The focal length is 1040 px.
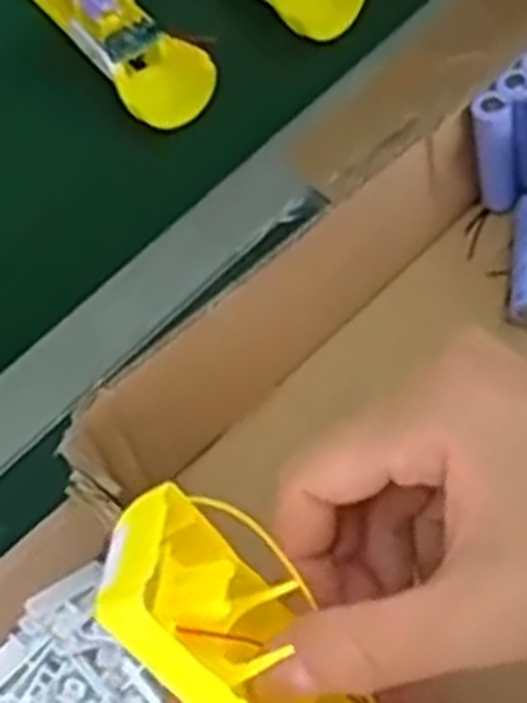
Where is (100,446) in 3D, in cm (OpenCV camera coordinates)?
(-6.5, 3.8, 41.8)

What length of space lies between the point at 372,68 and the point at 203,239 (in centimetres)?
13.0

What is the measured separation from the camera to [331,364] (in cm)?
49.3

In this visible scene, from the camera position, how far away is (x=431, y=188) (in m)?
0.485

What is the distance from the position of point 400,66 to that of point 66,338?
230 millimetres

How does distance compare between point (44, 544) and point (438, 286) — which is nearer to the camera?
point (44, 544)

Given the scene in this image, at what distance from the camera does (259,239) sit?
54.3 cm

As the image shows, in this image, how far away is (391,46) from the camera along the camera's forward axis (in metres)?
0.559

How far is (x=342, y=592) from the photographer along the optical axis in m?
0.269

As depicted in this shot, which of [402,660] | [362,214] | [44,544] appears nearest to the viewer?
[402,660]

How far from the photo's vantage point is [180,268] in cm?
53.2

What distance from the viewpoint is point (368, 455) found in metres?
0.247

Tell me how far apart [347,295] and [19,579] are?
19.0 centimetres

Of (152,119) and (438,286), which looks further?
(152,119)

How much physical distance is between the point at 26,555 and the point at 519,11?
412 mm

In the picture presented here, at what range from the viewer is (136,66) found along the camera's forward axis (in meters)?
0.601

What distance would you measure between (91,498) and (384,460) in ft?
0.555

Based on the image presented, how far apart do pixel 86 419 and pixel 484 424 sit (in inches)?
8.04

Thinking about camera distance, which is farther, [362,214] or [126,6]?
[126,6]

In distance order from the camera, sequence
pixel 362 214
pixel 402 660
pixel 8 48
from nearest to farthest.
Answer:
pixel 402 660, pixel 362 214, pixel 8 48

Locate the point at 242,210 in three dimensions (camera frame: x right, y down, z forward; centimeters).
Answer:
(-1.1, -7.2, 53.7)

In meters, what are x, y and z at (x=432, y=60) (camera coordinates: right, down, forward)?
(0.092, -0.158, 0.571)

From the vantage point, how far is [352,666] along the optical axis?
239mm
